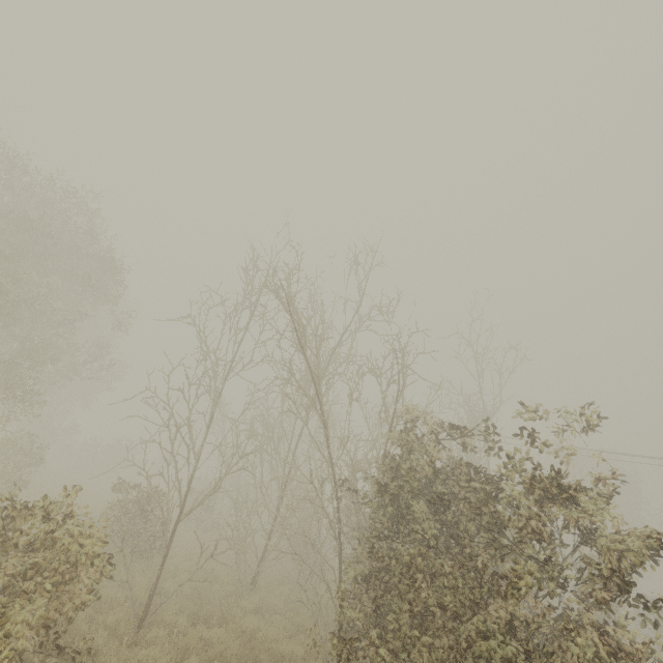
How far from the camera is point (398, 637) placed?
20.1ft

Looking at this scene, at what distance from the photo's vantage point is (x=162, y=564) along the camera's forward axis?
27.1ft

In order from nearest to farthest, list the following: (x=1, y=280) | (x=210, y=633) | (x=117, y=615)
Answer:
(x=117, y=615) → (x=210, y=633) → (x=1, y=280)

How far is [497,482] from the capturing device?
6297mm

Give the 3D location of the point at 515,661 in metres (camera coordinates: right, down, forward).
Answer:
(2.87, 5.15, 5.18)

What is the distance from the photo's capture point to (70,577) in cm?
574

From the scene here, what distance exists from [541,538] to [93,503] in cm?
2423

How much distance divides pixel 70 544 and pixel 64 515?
51 centimetres

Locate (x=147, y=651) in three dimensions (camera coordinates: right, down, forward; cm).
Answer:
(-371, 645, 670)

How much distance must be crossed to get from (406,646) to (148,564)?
9773mm

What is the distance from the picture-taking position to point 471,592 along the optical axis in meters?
6.24

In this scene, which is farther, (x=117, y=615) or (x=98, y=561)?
(x=117, y=615)

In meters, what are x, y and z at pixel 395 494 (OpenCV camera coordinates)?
(1.40, 3.59, 7.30)

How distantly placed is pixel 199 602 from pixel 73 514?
20.1 ft

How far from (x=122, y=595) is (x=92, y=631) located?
1.70 m

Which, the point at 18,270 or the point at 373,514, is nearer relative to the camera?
the point at 373,514

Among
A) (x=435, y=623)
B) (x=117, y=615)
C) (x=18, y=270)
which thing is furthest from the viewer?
(x=18, y=270)

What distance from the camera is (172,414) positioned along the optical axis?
8977 mm

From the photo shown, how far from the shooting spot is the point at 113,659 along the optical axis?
6289 millimetres

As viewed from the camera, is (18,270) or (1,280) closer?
(1,280)

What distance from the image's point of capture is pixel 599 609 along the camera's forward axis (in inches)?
251
